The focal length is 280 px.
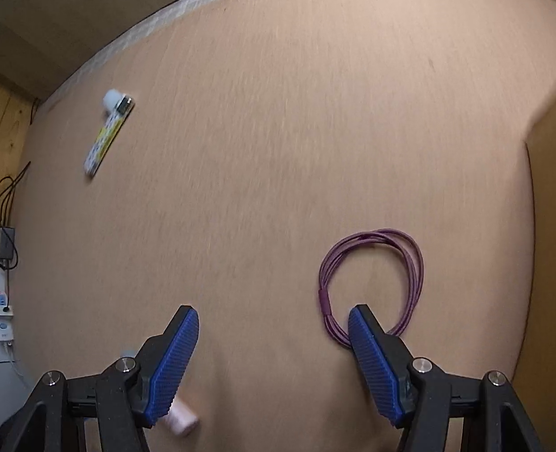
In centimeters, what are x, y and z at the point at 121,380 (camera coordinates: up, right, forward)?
(-4.4, -4.5, 6.1)

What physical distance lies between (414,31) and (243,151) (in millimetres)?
141

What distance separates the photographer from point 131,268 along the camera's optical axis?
19.6cm

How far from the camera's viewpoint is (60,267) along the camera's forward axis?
0.848 ft

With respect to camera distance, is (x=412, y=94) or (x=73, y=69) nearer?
(x=412, y=94)

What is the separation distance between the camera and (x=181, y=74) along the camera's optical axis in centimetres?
20.4

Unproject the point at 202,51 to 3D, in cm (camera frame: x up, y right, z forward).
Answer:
(15.1, -6.4, 19.9)

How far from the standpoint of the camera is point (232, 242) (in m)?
0.161

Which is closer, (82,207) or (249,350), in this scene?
(249,350)

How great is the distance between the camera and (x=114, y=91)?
23.2 cm

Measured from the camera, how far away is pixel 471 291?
106mm

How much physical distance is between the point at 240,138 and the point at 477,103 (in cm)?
14.6

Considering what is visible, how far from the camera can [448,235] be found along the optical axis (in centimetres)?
11.5

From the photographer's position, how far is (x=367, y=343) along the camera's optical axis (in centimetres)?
8.8

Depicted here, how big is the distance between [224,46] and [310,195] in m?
0.151

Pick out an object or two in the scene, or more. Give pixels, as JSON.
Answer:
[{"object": "coiled purple cord", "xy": [373, 282]}]

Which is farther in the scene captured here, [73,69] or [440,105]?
[73,69]

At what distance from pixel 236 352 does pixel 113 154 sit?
214 millimetres
